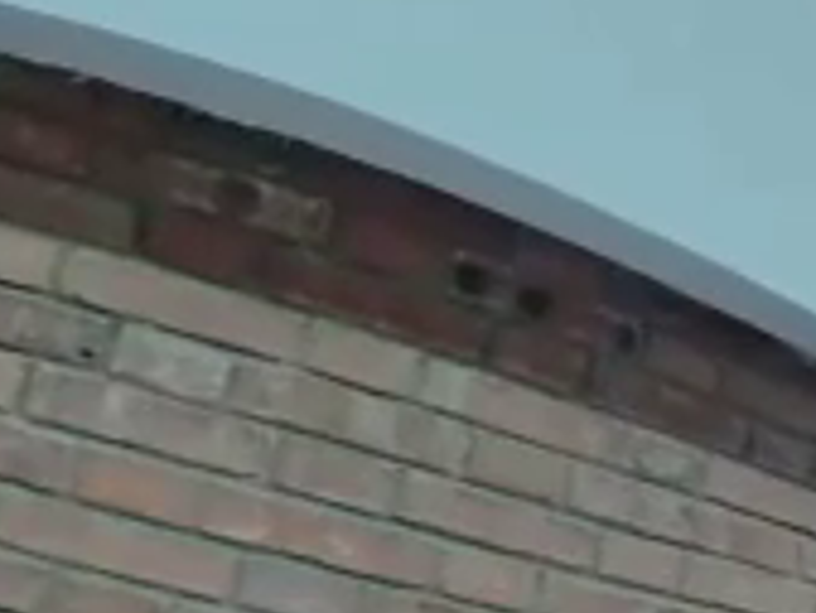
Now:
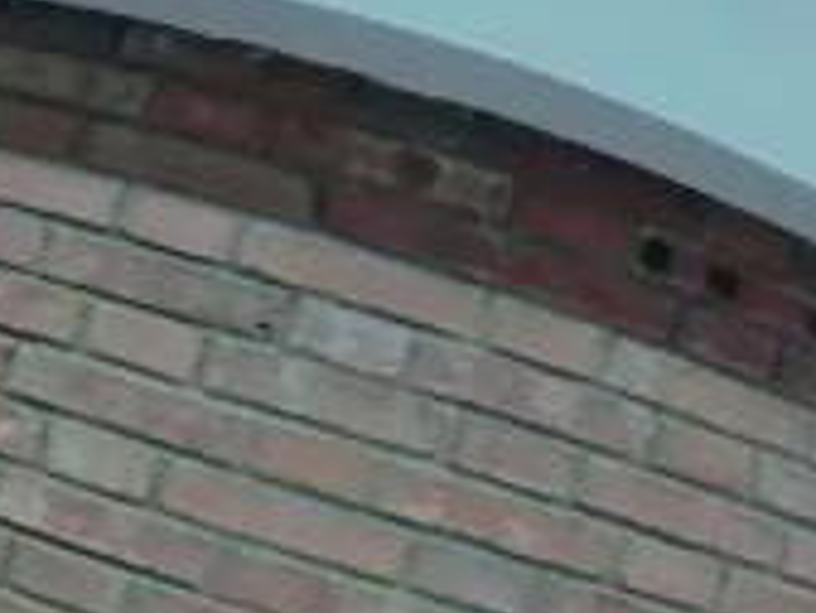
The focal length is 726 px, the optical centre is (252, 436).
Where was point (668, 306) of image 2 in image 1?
[481, 326]
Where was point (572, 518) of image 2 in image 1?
[392, 531]
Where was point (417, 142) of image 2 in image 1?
[238, 169]
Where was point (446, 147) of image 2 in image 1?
[267, 174]
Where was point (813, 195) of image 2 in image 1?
[617, 221]
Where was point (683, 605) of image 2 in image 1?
[503, 608]
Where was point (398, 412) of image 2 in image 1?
[220, 435]
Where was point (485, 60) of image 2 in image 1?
[298, 93]
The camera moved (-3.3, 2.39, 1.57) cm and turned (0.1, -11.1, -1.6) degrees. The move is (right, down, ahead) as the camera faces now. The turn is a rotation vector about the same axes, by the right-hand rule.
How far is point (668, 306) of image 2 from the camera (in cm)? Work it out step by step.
Same point in image 1: (481, 326)
Lens distortion: too large to triangulate
Depth by eye: about 64.7 cm
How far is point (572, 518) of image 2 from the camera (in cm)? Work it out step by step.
Same point in image 1: (392, 531)
Lens distortion: too large to triangulate
Depth by eye: about 64.8 cm
